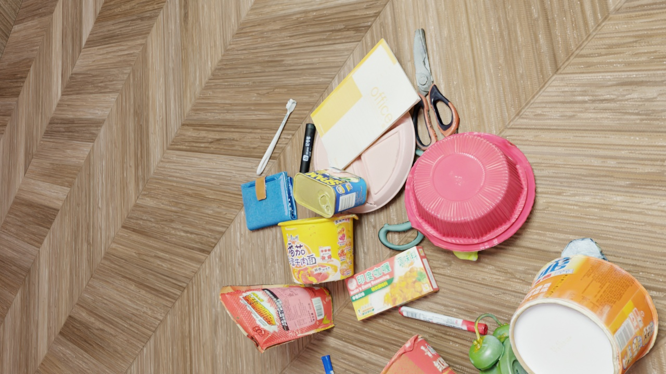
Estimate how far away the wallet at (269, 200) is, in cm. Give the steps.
Endpoints: (243, 206), (293, 194)
Real size ≈ 10.7 cm
Apparent size = √((293 − 243)² + (206 − 194)²) = 51 px
Focal length ≈ 480 px
Distance = focal length × real size ÷ apparent size = 480 × 10.7 ÷ 51 = 100.7 cm
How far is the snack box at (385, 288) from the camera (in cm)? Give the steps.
Endpoints: (350, 299), (430, 268)
Real size ≈ 14.5 cm
Apparent size = √((430 − 350)² + (299 − 268)²) = 86 px
Distance = focal length × real size ÷ apparent size = 480 × 14.5 ÷ 86 = 80.9 cm
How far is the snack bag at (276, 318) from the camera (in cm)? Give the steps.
Endpoints: (224, 308), (332, 304)
Real size ≈ 18.8 cm
Apparent size = √((332 − 224)² + (308 − 304)²) = 108 px
Distance = focal length × real size ÷ apparent size = 480 × 18.8 ÷ 108 = 83.6 cm
